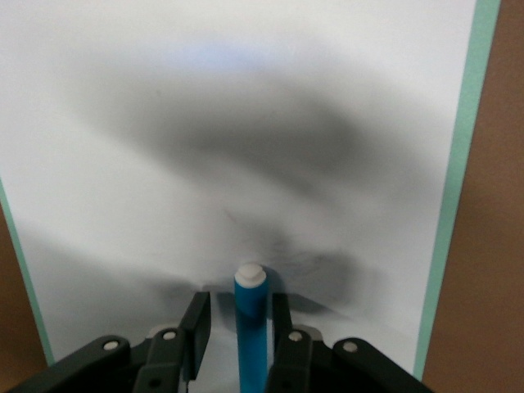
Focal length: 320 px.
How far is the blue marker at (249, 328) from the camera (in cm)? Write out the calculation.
Actual size ≈ 1.5 cm
Edges: (237, 328), (267, 328)
Apparent size = 267 - 237 = 30 px
Depth = focal length × actual size / apparent size = 320 × 1.5 / 30 = 16.0 cm
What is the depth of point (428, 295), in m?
0.16
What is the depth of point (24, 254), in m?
0.17
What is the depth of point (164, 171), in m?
0.15
